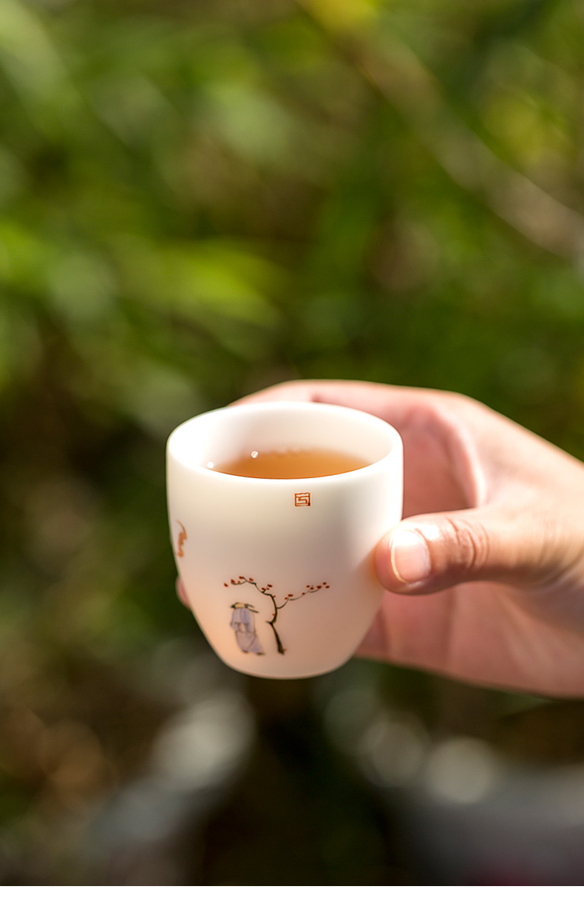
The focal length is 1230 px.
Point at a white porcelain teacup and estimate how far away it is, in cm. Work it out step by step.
Location: (282, 533)
Edge pixels: (279, 677), (284, 402)
Span in pixels = sqrt((284 - 279)^2 + (677 - 402)^2) = 275 px
Real span: about 7.6 cm
Depth = focal length * real span / span in pixels = 1230 * 7.6 / 275 = 34.0 cm
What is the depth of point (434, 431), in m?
0.44
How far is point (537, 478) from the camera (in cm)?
39.5
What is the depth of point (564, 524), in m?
0.38
